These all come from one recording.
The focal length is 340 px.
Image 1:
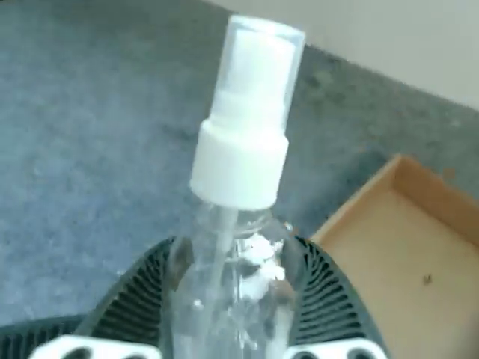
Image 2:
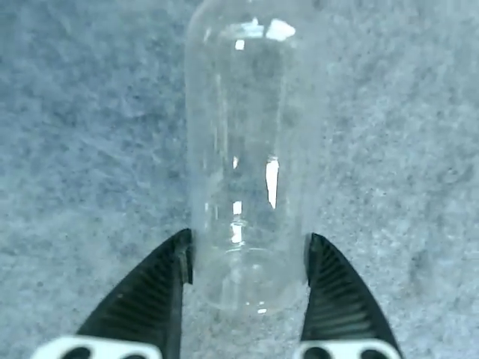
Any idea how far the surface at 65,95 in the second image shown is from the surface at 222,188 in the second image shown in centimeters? 6.3 centimetres
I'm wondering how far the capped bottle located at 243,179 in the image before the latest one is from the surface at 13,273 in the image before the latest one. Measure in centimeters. 28.8 centimetres
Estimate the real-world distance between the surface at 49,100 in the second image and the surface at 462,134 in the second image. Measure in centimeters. 15.1 centimetres
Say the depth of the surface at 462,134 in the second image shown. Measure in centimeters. 12.9 centimetres
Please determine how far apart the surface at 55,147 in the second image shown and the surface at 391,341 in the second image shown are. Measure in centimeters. 12.2 centimetres
